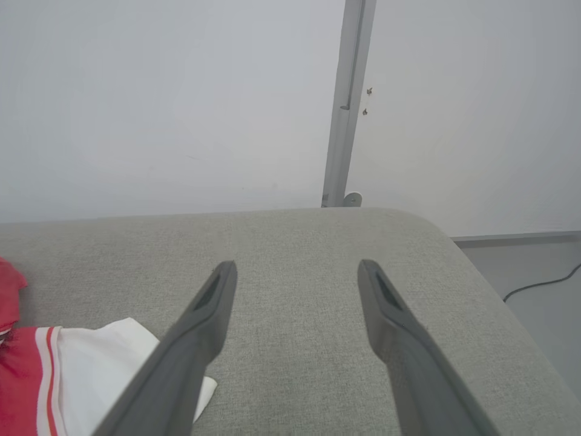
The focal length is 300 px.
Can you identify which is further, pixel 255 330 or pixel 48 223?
pixel 48 223

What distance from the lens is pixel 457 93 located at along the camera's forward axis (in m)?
0.56

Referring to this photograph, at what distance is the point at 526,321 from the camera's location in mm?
678

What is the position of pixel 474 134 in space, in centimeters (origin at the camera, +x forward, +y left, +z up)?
(62.4, -39.0, 17.8)

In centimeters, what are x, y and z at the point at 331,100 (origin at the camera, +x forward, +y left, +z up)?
(50.9, -7.0, 20.2)

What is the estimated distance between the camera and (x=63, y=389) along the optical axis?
21.3 centimetres

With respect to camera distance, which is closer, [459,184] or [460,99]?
[460,99]

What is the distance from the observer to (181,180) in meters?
0.55

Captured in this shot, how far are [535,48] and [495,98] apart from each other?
0.10 metres

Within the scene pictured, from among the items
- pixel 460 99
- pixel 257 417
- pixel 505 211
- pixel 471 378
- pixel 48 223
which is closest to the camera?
pixel 257 417

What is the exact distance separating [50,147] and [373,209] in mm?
528

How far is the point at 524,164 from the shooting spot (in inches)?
27.08

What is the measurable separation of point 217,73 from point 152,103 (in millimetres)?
111

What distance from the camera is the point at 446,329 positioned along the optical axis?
0.958 ft

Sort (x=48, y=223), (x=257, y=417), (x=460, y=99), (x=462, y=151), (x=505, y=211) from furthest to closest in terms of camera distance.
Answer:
(x=505, y=211) → (x=462, y=151) → (x=460, y=99) → (x=48, y=223) → (x=257, y=417)

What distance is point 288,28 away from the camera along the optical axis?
0.43m

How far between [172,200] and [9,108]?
10.76 inches

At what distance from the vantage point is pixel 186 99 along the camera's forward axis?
1.527 ft

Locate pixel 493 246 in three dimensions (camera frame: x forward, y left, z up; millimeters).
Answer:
(872, -600, -85)

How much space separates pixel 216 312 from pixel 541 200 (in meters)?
0.97

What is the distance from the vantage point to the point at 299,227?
0.41 m

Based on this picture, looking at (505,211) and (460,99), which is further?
(505,211)
